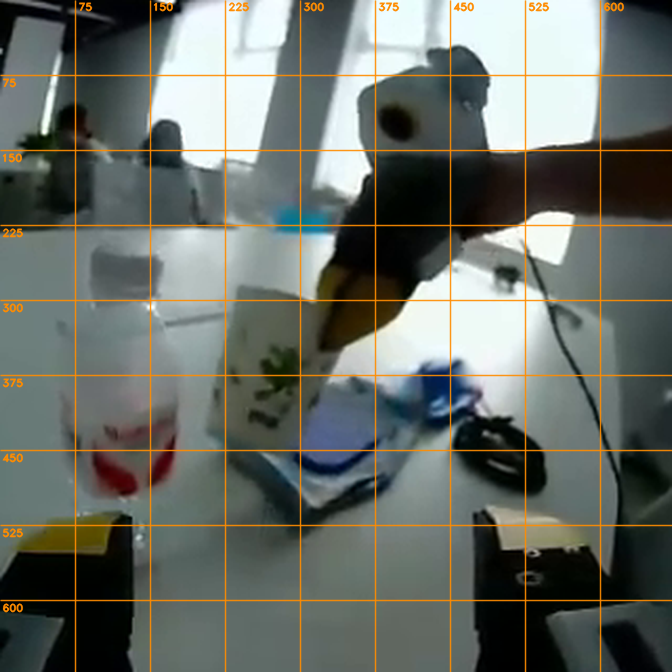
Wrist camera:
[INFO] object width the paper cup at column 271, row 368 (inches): 2.2
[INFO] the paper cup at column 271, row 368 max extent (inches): 3.2
